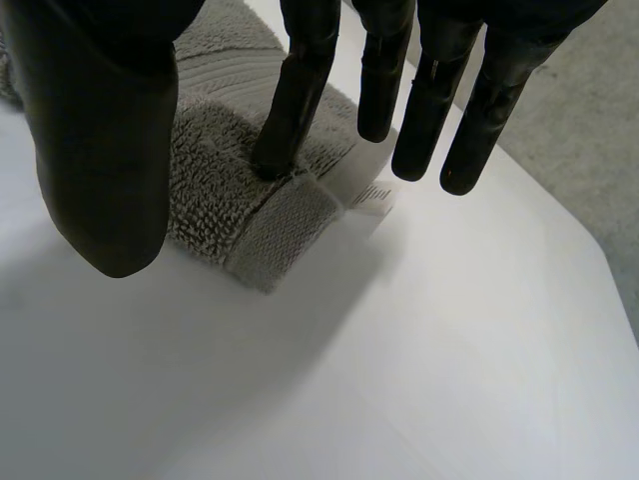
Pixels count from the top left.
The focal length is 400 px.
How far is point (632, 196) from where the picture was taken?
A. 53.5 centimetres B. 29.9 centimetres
A
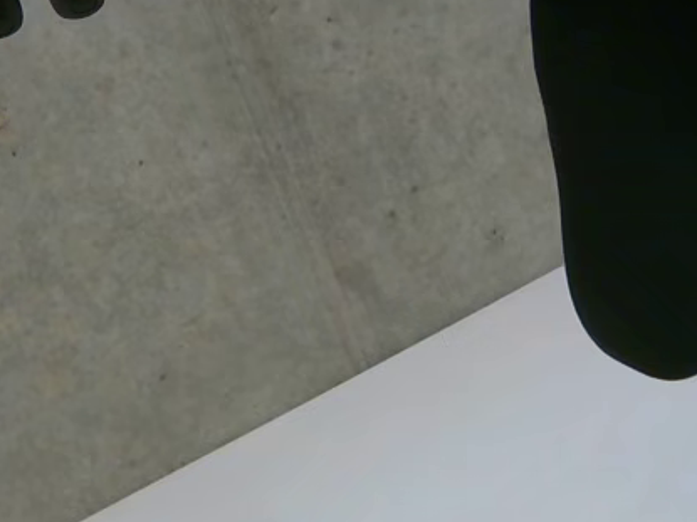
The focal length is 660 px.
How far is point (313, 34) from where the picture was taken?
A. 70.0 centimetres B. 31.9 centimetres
A
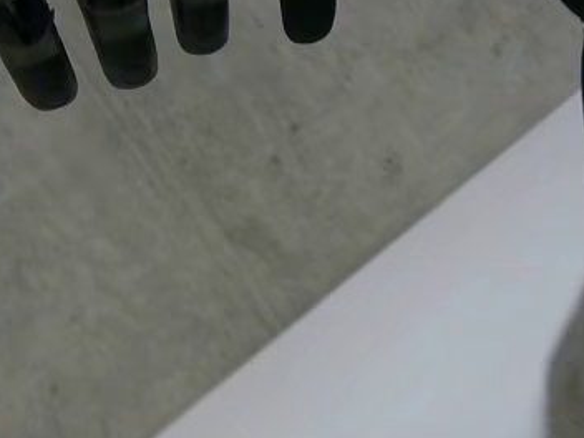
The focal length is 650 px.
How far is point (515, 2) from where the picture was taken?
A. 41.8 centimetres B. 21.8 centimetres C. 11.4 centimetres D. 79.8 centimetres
D
